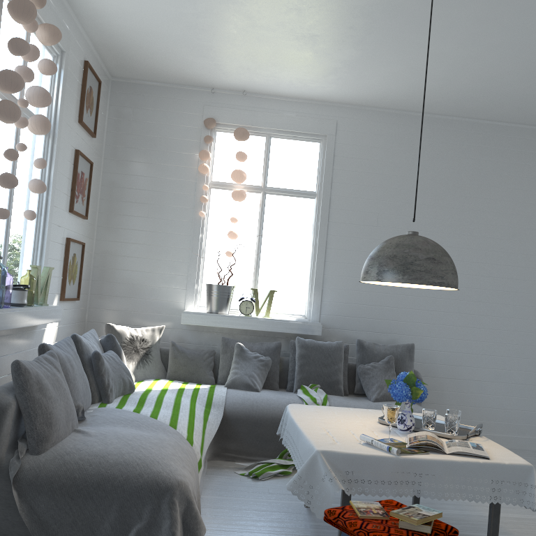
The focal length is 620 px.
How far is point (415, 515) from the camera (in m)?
2.562
